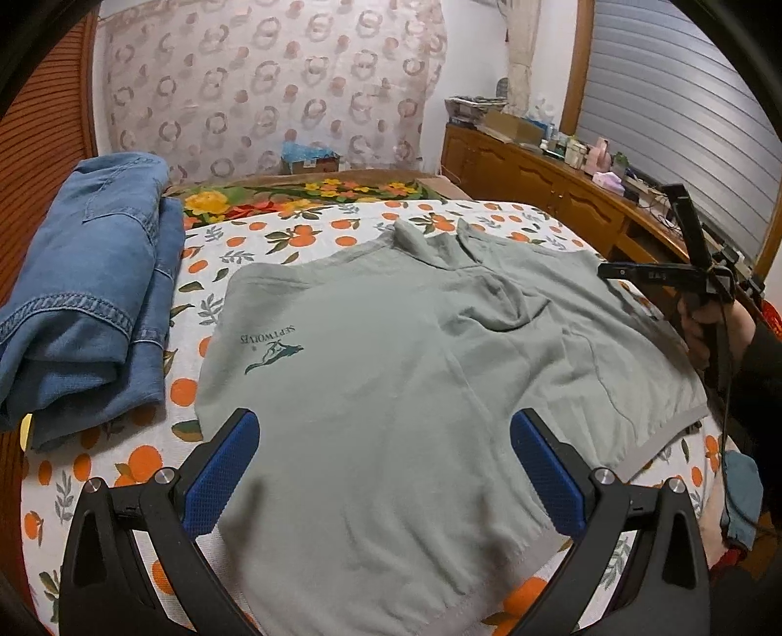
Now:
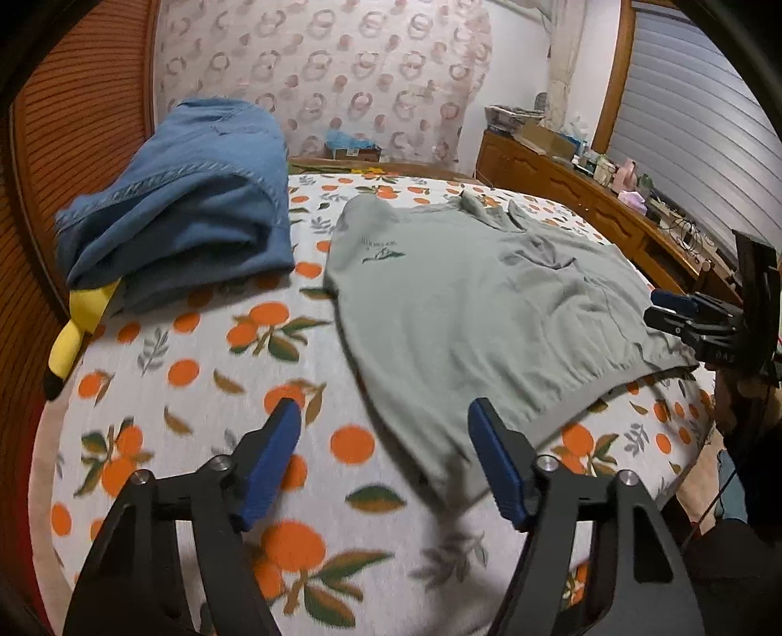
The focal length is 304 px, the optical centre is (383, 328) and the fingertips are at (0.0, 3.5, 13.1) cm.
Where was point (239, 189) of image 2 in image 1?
[74, 326]
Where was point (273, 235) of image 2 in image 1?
[135, 360]
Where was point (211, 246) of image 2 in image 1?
[69, 397]
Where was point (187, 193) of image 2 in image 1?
[29, 345]
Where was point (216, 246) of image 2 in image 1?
[73, 396]
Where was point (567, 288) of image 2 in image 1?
[535, 364]
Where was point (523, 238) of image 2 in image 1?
[476, 282]
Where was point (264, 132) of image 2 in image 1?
[120, 211]
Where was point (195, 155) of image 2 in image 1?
[38, 282]
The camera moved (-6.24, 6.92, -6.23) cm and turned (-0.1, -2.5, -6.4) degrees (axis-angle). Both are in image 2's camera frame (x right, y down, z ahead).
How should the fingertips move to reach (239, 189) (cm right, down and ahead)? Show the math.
Match in image 1: (74, 326)
Lens distortion: too large to triangulate
Depth ≈ 16.1 cm
Right of the camera ≈ -9.1 cm
Down from the camera ≈ -8.8 cm
From the fingertips = (right, down, depth) − fingertips = (-9.1, -8.8, 16.1) − (0.0, 3.5, 13.1) = (-9.1, -12.3, 3.0) cm
If I closed now, would that point be between the fingertips? no
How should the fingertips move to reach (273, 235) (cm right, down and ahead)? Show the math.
Match in image 1: (135, 360)
Lens distortion: too large to triangulate
Depth ≈ 20.2 cm
Right of the camera ≈ -8.0 cm
Down from the camera ≈ -6.7 cm
From the fingertips = (right, down, depth) − fingertips = (-8.0, -6.7, 20.2) − (0.0, 3.5, 13.1) = (-8.0, -10.2, 7.1) cm
If I closed now, would that point be between the fingertips? no
